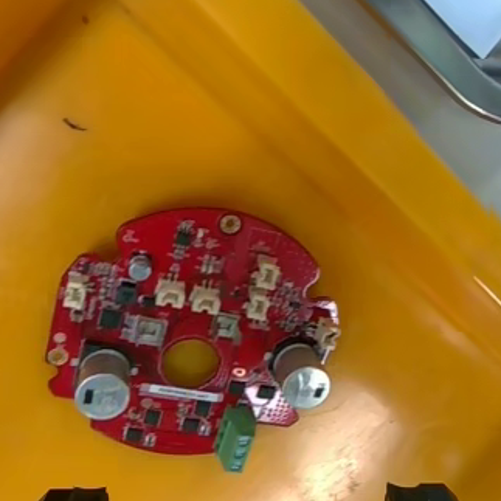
### Guess how far the circuit board is from the lens.
a) 5 centimeters
b) 2 centimeters
c) 9 centimeters
d) 19 centimeters
d

### Tell me how far into the scene the silver capacitor at (103,382) sits, measured from the camera.
a) 18 centimeters
b) 7 centimeters
c) 11 centimeters
d) 29 centimeters
a

